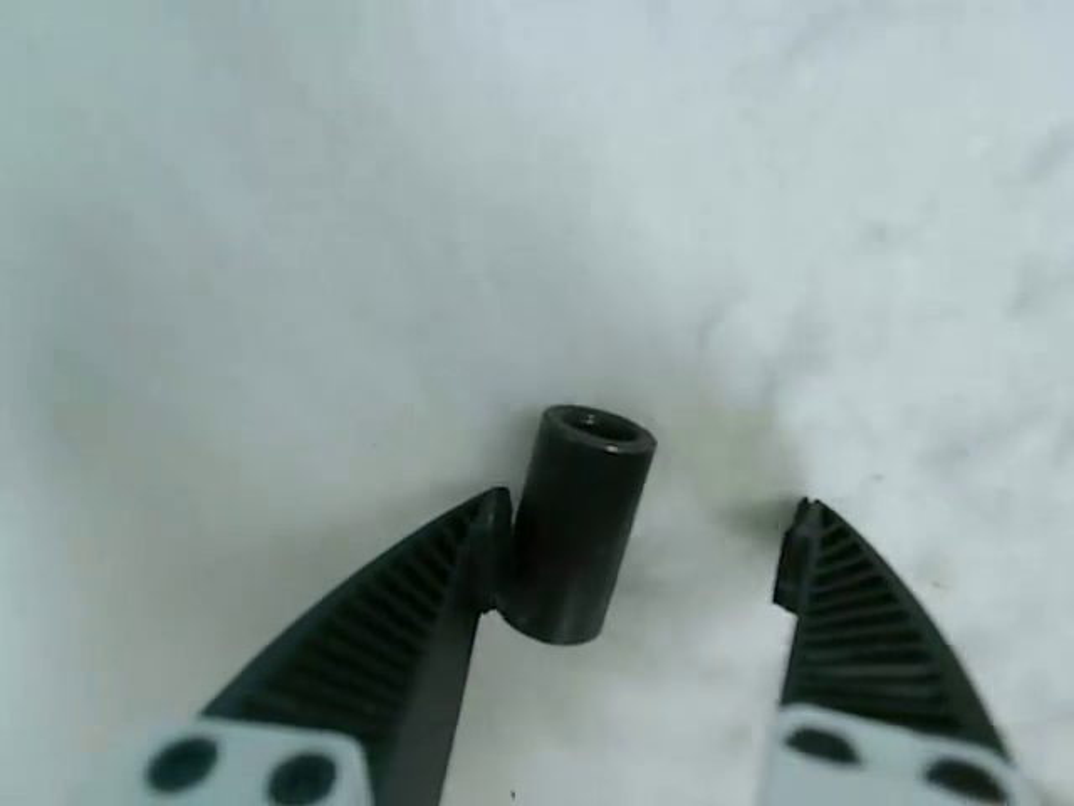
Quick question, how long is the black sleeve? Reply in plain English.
That's around 4.2 cm.
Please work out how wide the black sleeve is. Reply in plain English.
Something like 2.0 cm.
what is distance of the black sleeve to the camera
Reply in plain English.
I'd estimate 12.7 cm.
